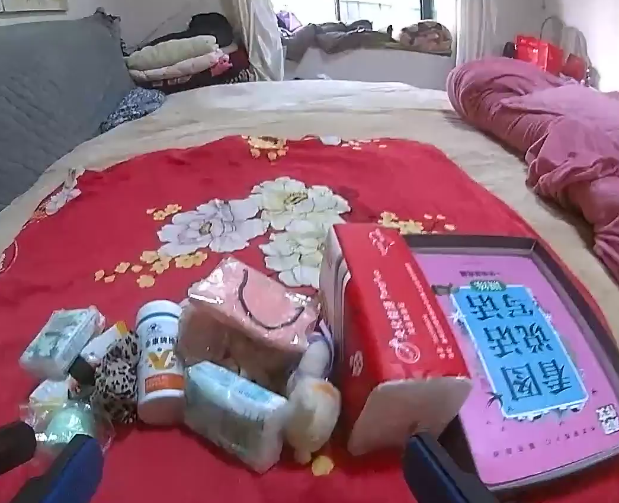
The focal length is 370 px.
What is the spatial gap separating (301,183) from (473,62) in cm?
85.3

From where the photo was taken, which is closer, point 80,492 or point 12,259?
point 80,492

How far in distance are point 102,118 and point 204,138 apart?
0.751 metres

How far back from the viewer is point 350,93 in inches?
57.11

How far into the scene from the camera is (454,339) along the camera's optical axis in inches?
9.06

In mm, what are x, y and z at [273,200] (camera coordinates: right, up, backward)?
(-54, 80, -566)

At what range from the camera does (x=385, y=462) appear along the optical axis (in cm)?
22.2

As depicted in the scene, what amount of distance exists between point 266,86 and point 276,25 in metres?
1.085

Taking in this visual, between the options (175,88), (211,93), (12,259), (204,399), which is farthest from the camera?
(175,88)

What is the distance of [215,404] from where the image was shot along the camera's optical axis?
215 mm

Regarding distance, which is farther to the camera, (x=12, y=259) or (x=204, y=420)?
(x=12, y=259)

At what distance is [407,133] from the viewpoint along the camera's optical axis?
942mm

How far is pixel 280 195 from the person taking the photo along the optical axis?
22.81 inches

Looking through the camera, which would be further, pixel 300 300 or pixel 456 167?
pixel 456 167

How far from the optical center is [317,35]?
102.53 inches

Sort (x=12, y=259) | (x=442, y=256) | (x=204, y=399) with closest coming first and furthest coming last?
(x=204, y=399)
(x=442, y=256)
(x=12, y=259)

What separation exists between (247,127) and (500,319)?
0.831m

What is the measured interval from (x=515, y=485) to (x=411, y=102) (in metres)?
1.420

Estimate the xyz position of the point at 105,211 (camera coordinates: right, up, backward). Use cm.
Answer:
(-35.6, 8.7, -57.5)

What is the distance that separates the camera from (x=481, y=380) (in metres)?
0.288

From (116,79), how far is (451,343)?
1.854 m

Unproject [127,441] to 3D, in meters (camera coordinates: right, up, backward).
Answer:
(-0.141, -0.145, -0.229)

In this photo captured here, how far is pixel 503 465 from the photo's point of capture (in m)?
0.216
